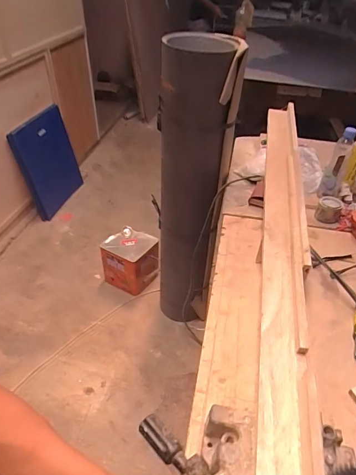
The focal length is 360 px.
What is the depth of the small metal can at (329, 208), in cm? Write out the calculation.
Endpoints: (315, 209), (342, 209)
Actual size ≈ 8.5 cm
Size in pixels = 342 - 315 = 27 px
Depth = focal length × actual size / size in pixels = 360 × 8.5 / 27 = 113.3 cm
